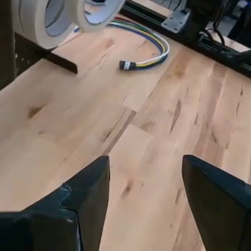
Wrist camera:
From the lens, pixel (40, 158) is about 12.3 inches away.
Measured point to point, pixel (40, 158) and pixel (48, 129) are 2.0 inches apart.
The z-distance from the camera to pixel (48, 129) is 13.6 inches.
The range from the camera to pixel (135, 205) is 11.9 inches.
From the viewpoint of this photo, pixel (121, 157) is 13.6 inches away.
Pixel (226, 132) appears at a camera distance of 17.4 inches.
Measured from the camera, pixel (83, 201) is 2.6 inches away.
The z-distance from the camera to pixel (184, 42) is 24.7 inches.
